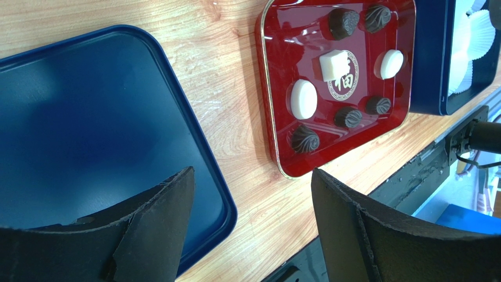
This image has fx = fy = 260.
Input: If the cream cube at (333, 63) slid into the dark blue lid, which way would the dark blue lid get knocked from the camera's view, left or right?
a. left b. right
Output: a.
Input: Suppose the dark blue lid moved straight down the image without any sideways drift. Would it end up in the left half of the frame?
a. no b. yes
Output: b.
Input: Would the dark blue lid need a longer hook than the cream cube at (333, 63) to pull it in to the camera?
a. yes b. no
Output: b.
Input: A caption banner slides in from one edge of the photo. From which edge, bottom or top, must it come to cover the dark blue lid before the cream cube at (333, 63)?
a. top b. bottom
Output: b.
